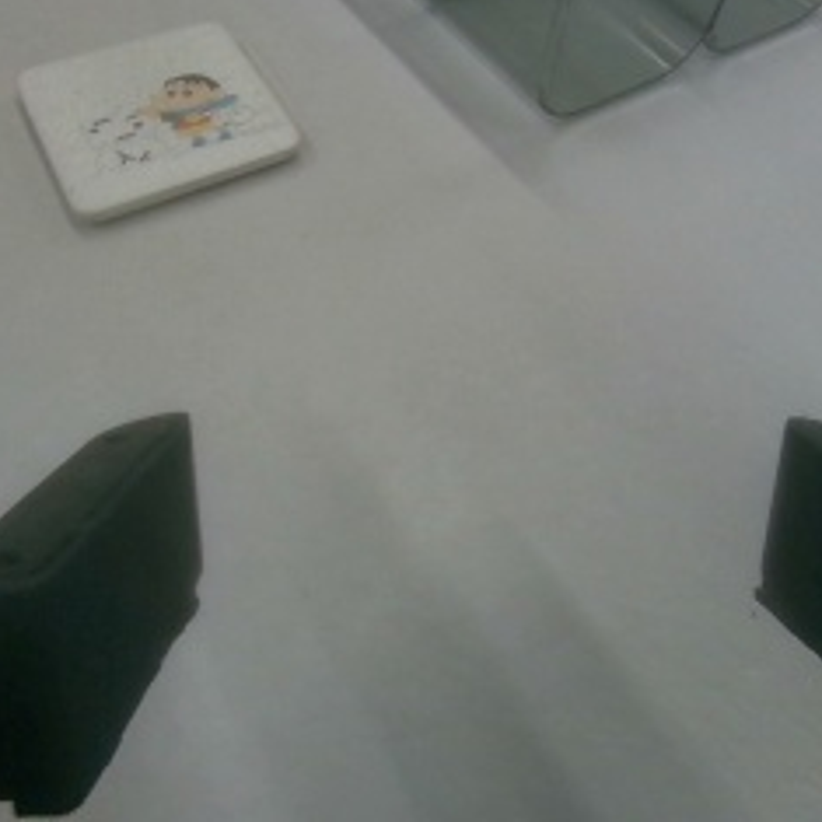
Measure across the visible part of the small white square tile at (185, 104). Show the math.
Physical size ~ 5.9 cm
Edges: (46, 151), (262, 79)
Size in pixels = sqrt((262 - 46)**2 + (151 - 79)**2) = 228 px
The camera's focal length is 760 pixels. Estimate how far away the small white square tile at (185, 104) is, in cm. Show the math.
Distance = focal length * physical size / size in pixels = 760 * 5.9 / 228 = 19.7 cm
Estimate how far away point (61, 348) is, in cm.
16.4
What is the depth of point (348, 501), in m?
0.152
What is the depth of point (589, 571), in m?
0.148
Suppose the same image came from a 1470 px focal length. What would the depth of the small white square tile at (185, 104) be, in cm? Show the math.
Distance = focal length * physical size / size in pixels = 1470 * 5.9 / 228 = 38.0 cm
